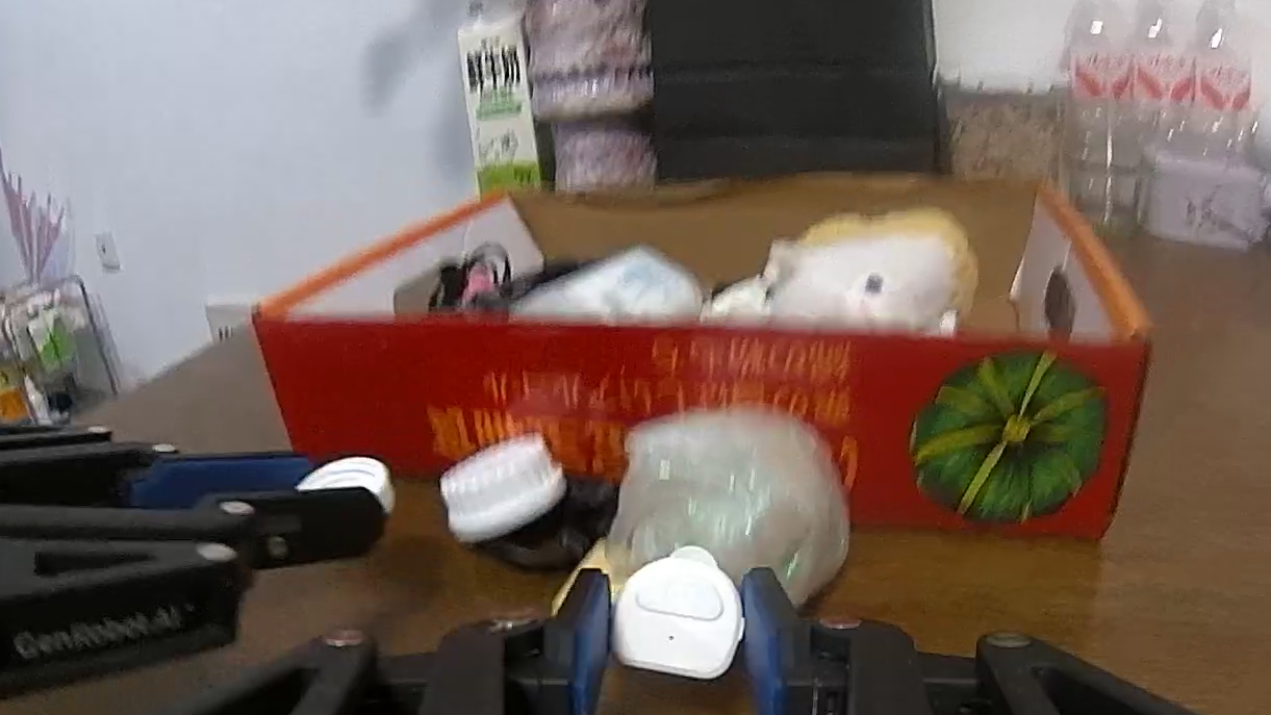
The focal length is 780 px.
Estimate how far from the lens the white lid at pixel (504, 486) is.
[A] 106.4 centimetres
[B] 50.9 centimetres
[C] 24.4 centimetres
C
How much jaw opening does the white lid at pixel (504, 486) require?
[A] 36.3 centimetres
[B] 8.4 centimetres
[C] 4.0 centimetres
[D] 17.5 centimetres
C
